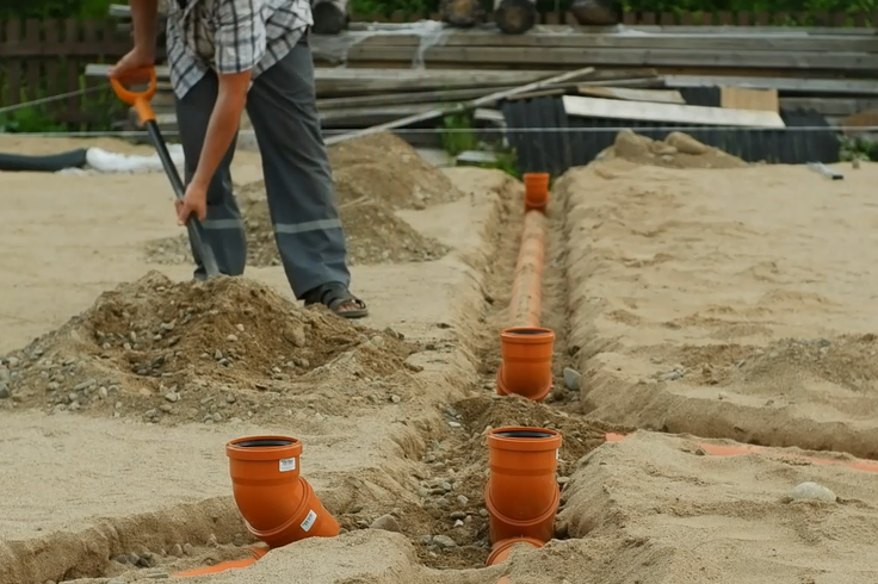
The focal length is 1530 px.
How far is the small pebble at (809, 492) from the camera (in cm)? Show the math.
Edge pixels: (788, 494), (836, 496)
True size: about 10.9 cm
Size in pixels = sqrt((836 - 788)^2 + (496 - 494)^2) = 48 px
Distance from the camera = focal length * true size / size in pixels = 1530 * 10.9 / 48 = 347.4 cm
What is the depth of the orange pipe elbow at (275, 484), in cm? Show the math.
Edge pixels: (249, 436), (297, 540)
True size: about 24.3 cm
Size in pixels = sqrt((297 - 249)^2 + (540 - 436)^2) = 115 px
Distance from the camera = focal length * true size / size in pixels = 1530 * 24.3 / 115 = 323.3 cm
